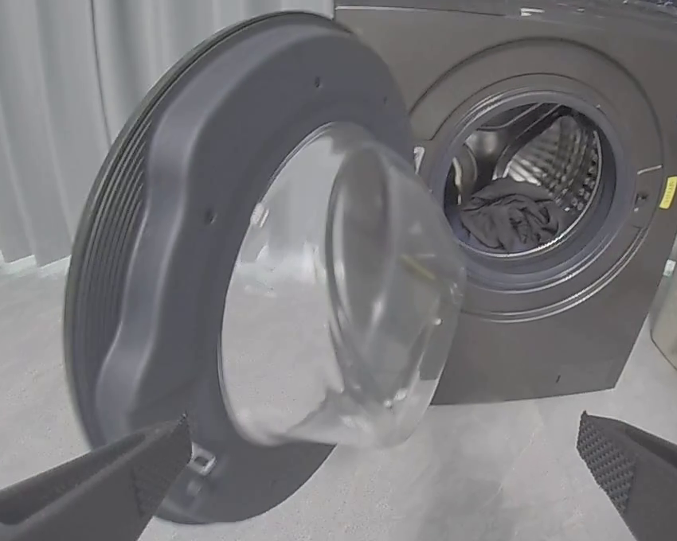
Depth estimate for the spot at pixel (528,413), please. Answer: 79.5 cm.
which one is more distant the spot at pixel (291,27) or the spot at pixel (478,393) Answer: The spot at pixel (478,393).
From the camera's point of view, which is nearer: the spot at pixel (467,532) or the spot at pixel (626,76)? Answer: The spot at pixel (626,76).
